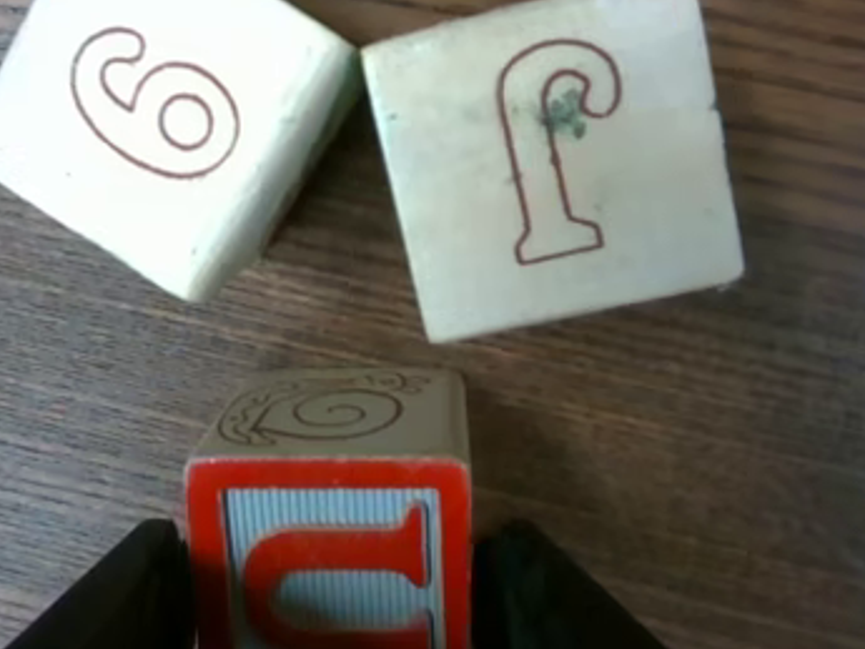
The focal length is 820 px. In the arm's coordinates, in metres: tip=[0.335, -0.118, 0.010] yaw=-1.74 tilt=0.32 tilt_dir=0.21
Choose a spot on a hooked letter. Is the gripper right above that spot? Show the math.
Hooked letter: pixel (547, 149)
Where the gripper would land: (334, 562)
Error right in the image: about 0.020 m
Error up in the image: about 0.048 m
Image right, in the arm's axes = (cos(yaw), sin(yaw)) = (cos(-1.74), sin(-1.74)) = (-0.168, -0.986)
Image up, in the arm's axes = (-sin(yaw), cos(yaw)) = (0.986, -0.168)
Move = error right * image right + error up * image up = 0.020 * (-0.168, -0.986) + 0.048 * (0.986, -0.168) = (0.044, -0.028) m
Goal = tip + move = (0.335, -0.118) + (0.044, -0.028) = (0.379, -0.146) m
Distance to move = sqrt(0.044^2 + (-0.028)^2) = 0.052 m
Lined up (within 0.02 m)? 0.052 >= 0.02, so no
